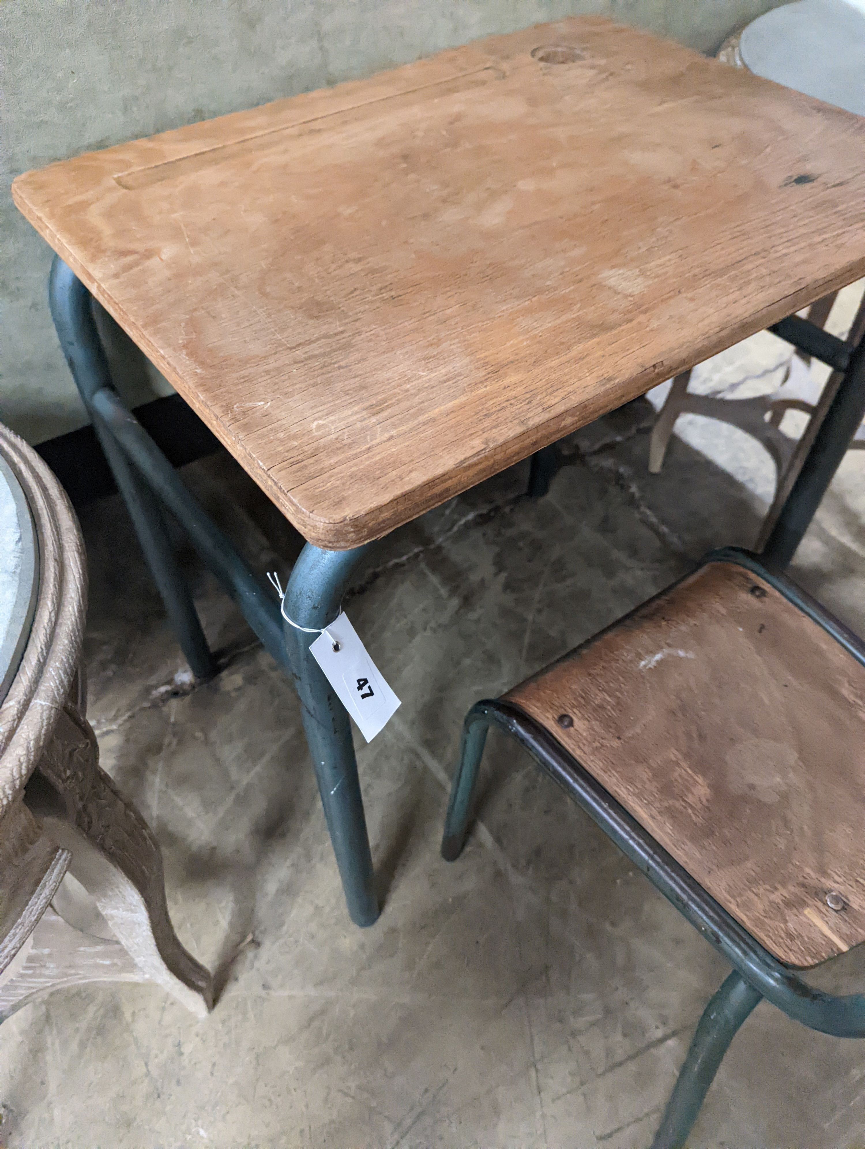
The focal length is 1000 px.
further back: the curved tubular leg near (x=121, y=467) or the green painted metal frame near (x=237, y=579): the curved tubular leg
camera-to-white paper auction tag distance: 577 millimetres
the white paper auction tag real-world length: 66 millimetres
